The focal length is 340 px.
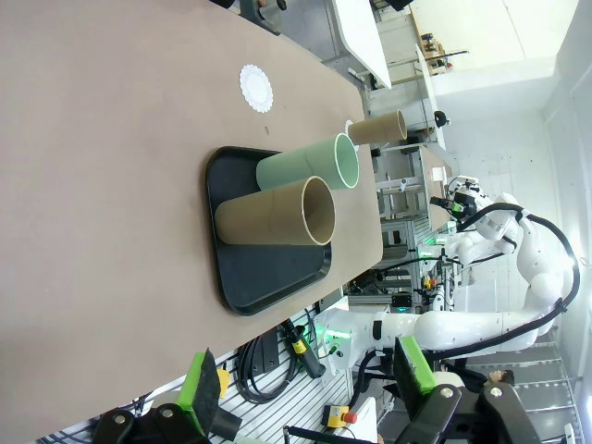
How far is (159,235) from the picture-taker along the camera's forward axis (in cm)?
39.9

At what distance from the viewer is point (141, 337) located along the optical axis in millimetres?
356

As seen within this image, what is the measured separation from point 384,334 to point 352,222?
0.34 meters

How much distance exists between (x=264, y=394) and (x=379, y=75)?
1.36 meters

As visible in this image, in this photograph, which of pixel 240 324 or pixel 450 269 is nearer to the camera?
pixel 240 324

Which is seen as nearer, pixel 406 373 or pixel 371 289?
pixel 406 373

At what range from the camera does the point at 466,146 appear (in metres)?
4.87

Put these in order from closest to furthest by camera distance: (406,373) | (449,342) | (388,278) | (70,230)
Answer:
(406,373), (70,230), (449,342), (388,278)

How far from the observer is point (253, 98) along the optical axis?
1.917ft

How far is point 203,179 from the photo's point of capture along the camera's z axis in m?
0.47

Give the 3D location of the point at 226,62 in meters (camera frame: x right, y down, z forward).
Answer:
(-0.120, -0.279, 0.526)

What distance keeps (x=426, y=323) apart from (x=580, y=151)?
3408mm

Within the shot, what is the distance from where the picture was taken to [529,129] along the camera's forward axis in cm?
410.0

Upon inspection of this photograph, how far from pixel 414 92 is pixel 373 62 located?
2639 millimetres

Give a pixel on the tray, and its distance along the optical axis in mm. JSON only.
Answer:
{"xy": [267, 277], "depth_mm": 569}

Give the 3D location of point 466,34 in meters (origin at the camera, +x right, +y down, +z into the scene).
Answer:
(2.622, -2.897, 4.077)

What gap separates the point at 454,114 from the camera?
4.22 meters

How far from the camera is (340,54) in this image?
131.8 cm
